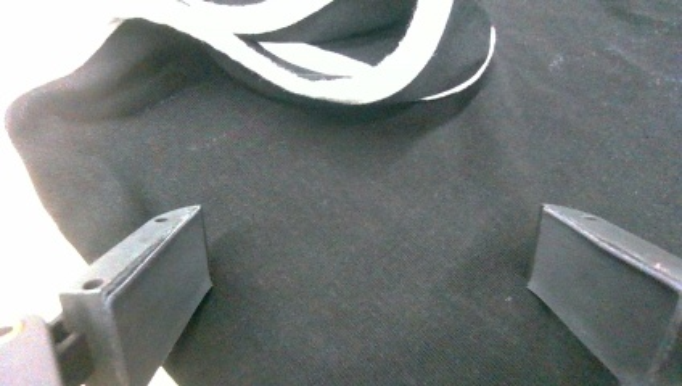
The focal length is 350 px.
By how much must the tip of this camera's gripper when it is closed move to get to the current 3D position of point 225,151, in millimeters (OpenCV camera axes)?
(-53, -23, 17)

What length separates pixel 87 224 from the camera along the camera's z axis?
0.10m

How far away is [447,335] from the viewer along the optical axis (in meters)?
0.09

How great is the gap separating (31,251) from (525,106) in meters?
0.19

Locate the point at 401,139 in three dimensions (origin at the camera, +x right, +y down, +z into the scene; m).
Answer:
(0.023, -0.021, 0.136)

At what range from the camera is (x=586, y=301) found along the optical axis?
0.238ft

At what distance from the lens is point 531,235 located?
3.88 inches

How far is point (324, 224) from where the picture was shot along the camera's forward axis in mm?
105

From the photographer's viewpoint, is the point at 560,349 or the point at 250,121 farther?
the point at 250,121

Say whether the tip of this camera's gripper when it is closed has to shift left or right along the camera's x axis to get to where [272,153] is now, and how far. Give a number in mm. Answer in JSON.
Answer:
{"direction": "left", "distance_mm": 35}

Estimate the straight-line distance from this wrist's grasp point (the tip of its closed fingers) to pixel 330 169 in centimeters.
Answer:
2.5

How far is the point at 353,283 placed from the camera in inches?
3.65

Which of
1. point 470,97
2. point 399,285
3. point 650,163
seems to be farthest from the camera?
point 470,97

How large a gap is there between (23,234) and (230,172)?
0.223ft

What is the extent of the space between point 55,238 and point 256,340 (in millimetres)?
67

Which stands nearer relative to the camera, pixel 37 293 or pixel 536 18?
pixel 37 293

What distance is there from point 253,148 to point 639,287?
11.7 cm

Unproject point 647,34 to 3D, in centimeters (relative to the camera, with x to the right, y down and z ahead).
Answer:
(15.1, -7.8, 17.1)

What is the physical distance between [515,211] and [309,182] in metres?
0.07

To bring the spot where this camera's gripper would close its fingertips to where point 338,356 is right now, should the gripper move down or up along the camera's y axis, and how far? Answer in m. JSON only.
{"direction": "down", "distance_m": 0.031}

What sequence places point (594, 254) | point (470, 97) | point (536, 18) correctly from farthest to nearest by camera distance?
point (536, 18) → point (470, 97) → point (594, 254)

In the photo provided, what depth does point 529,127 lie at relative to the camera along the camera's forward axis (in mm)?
135

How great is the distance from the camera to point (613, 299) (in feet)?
0.22

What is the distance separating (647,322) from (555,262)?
0.02 m

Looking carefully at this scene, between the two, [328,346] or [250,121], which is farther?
[250,121]

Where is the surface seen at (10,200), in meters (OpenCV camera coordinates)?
(-0.109, 0.002, 0.115)

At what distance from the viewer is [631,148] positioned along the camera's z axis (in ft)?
0.41
